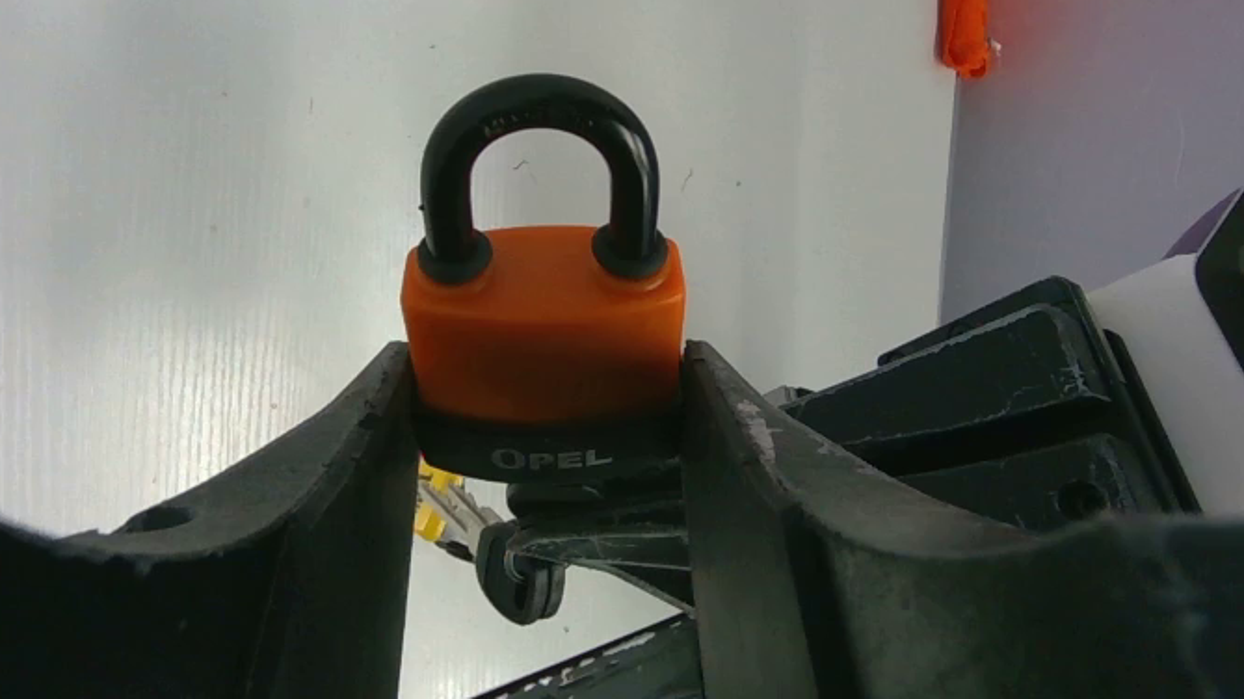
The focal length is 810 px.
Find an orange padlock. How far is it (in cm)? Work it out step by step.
Position in the image: (543, 307)
Opposite edges: (404, 277), (683, 277)
Span in the image = 683 - 404 = 279 px
Actual span: about 4.2 cm
Distance = focal length * actual span / span in the image = 810 * 4.2 / 279 = 12.2 cm
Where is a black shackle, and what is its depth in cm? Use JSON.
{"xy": [538, 99], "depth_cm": 10.0}
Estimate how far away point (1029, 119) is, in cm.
79.2
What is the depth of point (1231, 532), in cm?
3.3
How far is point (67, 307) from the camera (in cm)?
31.5
